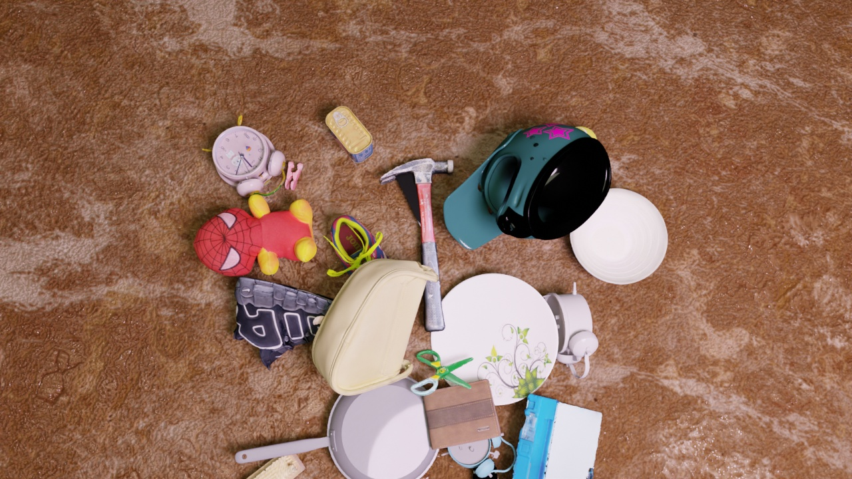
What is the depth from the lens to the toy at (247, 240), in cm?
110.7
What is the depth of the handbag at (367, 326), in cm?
102.7
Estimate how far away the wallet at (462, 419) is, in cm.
104.3
